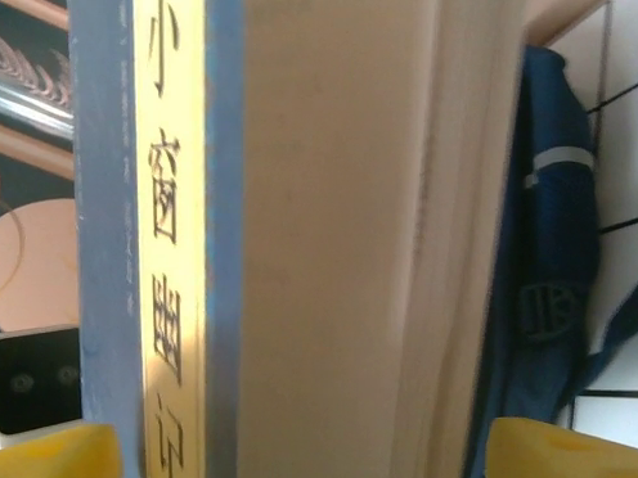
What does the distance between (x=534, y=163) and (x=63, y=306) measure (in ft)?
2.43

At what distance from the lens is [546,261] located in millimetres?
296

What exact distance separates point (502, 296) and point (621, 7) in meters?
0.24

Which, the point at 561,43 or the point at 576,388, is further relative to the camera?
the point at 561,43

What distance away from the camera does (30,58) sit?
74.0 cm

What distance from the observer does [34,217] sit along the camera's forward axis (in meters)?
0.81

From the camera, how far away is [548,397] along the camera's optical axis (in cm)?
28.1

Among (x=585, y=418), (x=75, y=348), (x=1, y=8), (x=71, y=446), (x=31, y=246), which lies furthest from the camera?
(x=31, y=246)

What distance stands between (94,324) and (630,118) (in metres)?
0.34

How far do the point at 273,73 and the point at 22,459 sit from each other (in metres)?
0.07

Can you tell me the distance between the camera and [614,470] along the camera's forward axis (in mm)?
70

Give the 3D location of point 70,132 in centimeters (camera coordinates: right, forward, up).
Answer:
(-43.0, 86.0, 18.3)

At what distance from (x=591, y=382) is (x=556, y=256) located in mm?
72

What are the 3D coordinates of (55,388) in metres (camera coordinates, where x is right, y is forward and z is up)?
(-0.115, 0.213, -0.066)

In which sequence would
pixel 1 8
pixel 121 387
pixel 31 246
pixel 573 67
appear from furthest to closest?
pixel 31 246 → pixel 1 8 → pixel 573 67 → pixel 121 387

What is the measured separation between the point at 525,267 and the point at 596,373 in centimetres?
6.9

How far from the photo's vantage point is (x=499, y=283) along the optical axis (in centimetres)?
31.4

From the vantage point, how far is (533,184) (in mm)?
321

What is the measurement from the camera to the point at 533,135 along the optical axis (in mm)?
336

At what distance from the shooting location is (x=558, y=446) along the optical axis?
3.05 inches

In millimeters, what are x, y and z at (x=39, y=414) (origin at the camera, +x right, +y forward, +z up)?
(-120, 207, -75)

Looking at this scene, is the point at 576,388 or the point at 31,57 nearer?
the point at 576,388

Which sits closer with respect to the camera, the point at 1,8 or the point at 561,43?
the point at 561,43
